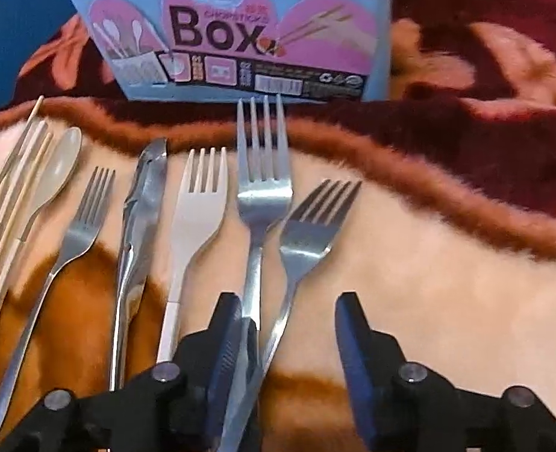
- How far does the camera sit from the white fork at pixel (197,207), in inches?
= 6.8
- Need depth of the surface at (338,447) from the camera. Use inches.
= 4.5
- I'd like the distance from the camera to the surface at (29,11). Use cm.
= 49.3
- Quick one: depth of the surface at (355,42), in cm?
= 16.5
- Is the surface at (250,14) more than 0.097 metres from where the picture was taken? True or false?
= True.
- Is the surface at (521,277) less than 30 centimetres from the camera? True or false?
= True.
